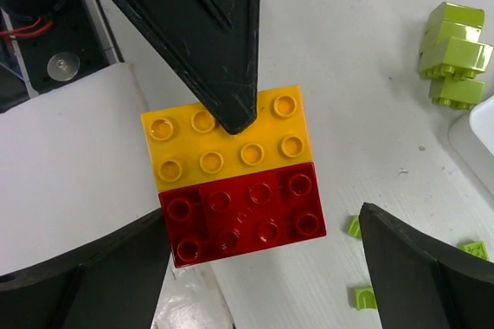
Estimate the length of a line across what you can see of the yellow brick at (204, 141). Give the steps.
Actual size: about 6.0 cm
Edge pixels: (150, 152), (304, 122)
Apparent size = sqrt((304 - 150)^2 + (152 - 122)^2) = 157 px
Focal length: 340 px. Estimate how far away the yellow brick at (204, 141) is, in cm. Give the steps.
Depth = focal length * actual size / apparent size = 340 * 6.0 / 157 = 13.0 cm
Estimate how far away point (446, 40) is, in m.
0.250
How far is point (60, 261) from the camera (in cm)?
8.8
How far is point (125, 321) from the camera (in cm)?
10.2
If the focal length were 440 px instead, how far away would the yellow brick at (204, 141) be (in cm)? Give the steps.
Depth = focal length * actual size / apparent size = 440 * 6.0 / 157 = 16.8 cm
